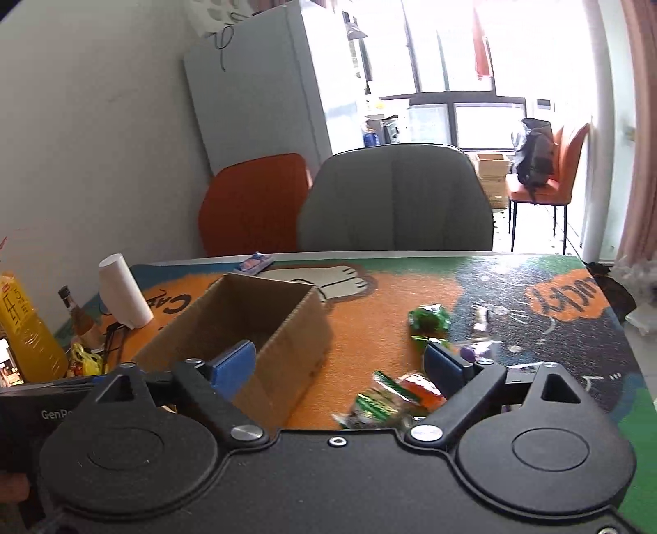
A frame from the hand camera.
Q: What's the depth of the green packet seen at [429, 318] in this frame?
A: Approximately 36.3 centimetres.
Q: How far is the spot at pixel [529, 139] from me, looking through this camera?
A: Approximately 140.3 centimetres.
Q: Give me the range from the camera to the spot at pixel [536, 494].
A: Approximately 3.3 centimetres.
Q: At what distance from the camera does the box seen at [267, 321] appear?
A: Approximately 40.7 centimetres.
